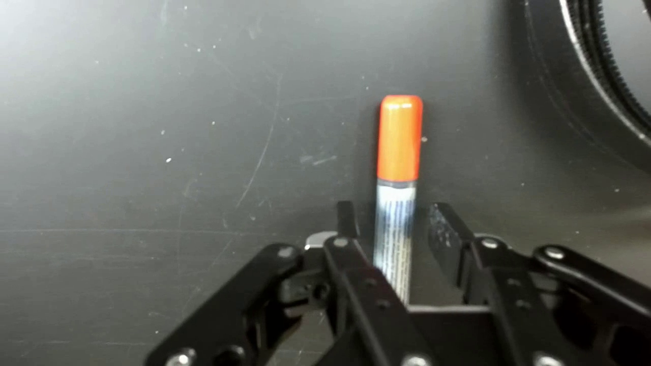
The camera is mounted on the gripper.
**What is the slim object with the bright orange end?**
A capped marker

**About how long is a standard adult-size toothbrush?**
About 19 cm

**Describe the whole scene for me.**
A black robot gripper reaches in from the bottom of the view over a dark, scratched surface. A marker with an orange cap lies between its fingers. Part of a dark, round-edged object shows in the top right corner.

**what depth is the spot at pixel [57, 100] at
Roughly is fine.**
7 in

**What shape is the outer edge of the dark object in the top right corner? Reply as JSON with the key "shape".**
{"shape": "curved"}

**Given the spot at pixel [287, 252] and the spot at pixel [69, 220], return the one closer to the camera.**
the spot at pixel [287, 252]

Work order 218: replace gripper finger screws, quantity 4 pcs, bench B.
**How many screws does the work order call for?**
4 pcs

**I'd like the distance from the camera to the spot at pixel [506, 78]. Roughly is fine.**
7 in

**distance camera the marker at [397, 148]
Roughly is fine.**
6 in

